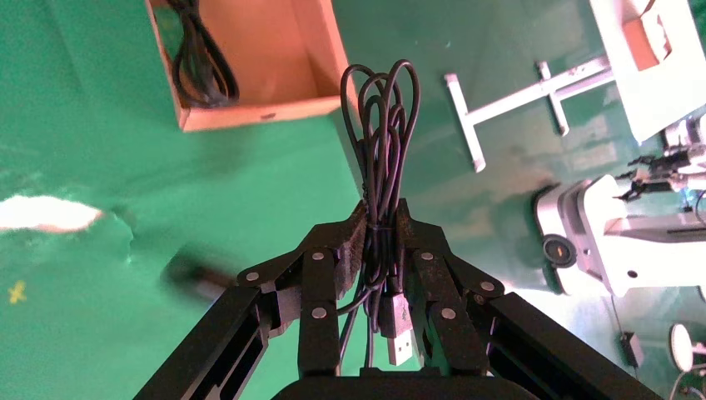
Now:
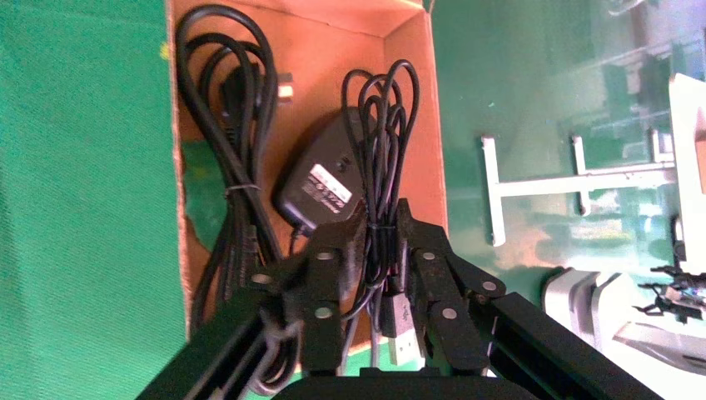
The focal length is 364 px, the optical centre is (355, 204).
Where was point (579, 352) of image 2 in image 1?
on the gripper
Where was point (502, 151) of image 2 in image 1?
[467, 84]
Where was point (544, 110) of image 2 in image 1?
[500, 42]
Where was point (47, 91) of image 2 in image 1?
out of view
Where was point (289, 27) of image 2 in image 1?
out of view
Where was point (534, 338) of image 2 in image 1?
on the gripper
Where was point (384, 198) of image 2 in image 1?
on the gripper
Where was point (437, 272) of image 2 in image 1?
on the gripper
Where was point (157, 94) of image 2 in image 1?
out of view
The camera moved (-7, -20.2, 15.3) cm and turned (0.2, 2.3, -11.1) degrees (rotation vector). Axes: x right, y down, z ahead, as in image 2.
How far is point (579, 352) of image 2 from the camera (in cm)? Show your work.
Same point in image 1: it moves with the camera, so can't triangulate
Depth by eye ≈ 7.7 cm
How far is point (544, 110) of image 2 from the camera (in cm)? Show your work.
Same point in image 1: (500, 42)
Lens distortion: small
With the camera's turn undone = (500, 42) rotated by (-0.2, -2.3, 11.1) degrees = (511, 75)
Parallax in y = 75 - 110 = -35 px
Pixels from centre = 75 - 204 = -129 px
Depth = (focal length * move down - pixels from centre * move ahead) / parallax = (364 * (-20.2) - (-129) * 15.3) / (-35) = (-7352.8 - (-1973.7)) / (-35) = -5379.1 / (-35) = 153.7 cm
